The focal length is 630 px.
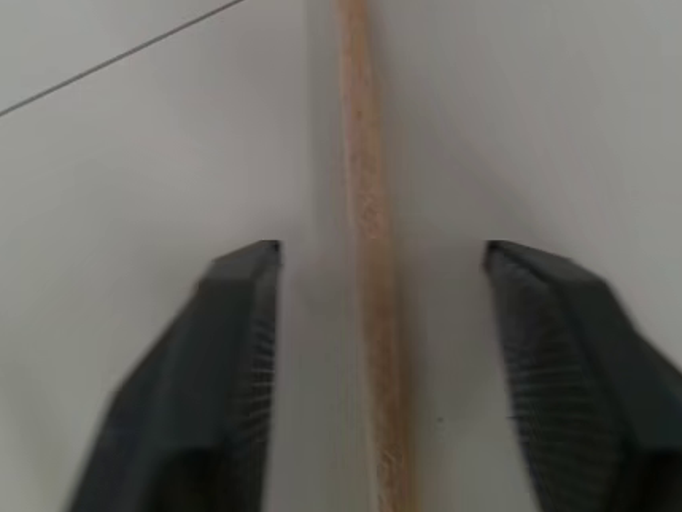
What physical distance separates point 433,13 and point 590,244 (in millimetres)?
51

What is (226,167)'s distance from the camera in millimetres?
115

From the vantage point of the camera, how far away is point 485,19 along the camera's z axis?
0.11 metres

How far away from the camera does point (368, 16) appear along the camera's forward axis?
4.68 inches

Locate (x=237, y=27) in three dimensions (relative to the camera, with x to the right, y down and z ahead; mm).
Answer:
(-21, -46, 122)

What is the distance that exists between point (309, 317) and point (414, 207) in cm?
2.6

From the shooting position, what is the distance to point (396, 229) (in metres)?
0.11

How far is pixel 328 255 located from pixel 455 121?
0.03 meters

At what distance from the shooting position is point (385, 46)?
115mm

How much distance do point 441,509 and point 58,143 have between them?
0.10 meters

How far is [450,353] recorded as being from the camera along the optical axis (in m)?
0.10

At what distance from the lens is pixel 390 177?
11.0 centimetres

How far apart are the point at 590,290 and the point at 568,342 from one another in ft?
0.04

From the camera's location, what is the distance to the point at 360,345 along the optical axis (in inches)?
4.01

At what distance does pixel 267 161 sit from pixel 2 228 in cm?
5.5

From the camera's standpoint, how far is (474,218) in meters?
0.10

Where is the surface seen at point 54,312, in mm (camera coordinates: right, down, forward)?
(-53, 10, 114)

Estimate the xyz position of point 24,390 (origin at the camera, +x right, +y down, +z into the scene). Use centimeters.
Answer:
(-5.7, 2.4, 11.2)
